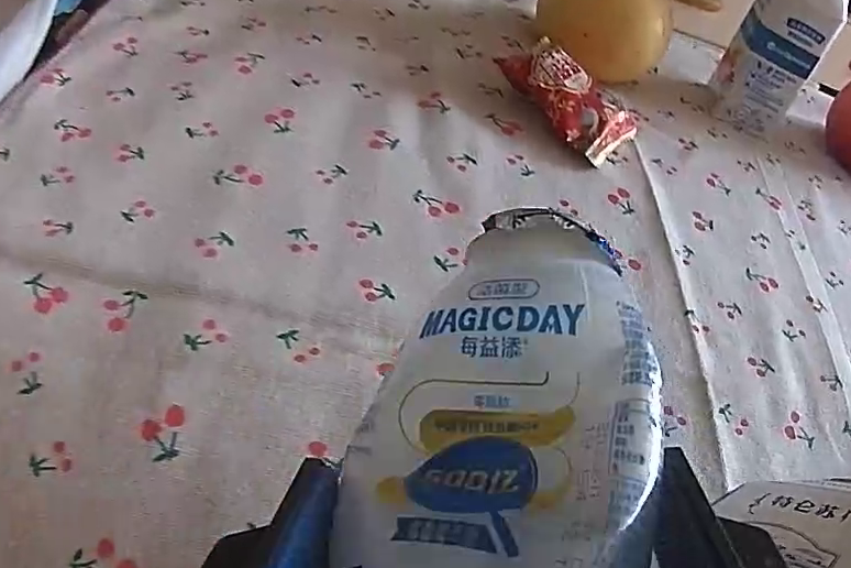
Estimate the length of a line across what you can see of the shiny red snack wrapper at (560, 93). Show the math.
Real span ≈ 6.7 cm
Endpoints: (517, 55), (619, 144)
Span in pixels = √((619 - 517)² + (144 - 55)²) = 135 px
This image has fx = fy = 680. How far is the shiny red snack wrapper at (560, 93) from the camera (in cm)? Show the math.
Distance = focal length × real span / span in pixels = 680 × 6.7 / 135 = 33.7 cm
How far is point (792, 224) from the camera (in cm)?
34.2
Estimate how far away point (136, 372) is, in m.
0.178
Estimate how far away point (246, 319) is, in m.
0.202
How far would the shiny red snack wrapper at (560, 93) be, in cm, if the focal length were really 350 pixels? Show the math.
Distance = focal length × real span / span in pixels = 350 × 6.7 / 135 = 17.4 cm
